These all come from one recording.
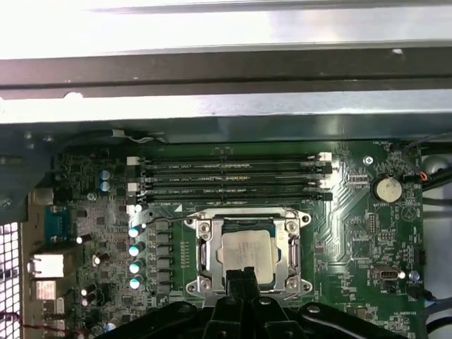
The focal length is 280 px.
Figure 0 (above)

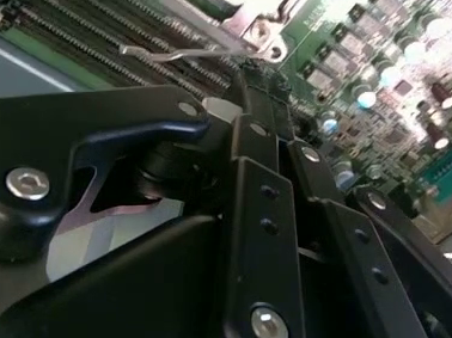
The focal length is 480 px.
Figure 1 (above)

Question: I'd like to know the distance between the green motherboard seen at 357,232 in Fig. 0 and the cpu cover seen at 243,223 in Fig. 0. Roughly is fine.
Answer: 94 millimeters

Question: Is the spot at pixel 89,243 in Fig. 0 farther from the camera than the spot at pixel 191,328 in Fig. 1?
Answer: Yes

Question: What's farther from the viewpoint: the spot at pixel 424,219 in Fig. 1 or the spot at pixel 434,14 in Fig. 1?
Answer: The spot at pixel 424,219 in Fig. 1

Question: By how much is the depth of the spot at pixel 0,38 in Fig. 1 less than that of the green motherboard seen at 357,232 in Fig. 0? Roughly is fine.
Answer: 30 millimeters

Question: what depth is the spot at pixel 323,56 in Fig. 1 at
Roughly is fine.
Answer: 200 millimeters

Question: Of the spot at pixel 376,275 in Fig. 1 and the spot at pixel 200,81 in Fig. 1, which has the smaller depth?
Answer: The spot at pixel 376,275 in Fig. 1

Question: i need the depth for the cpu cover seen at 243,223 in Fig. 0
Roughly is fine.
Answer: 225 millimeters

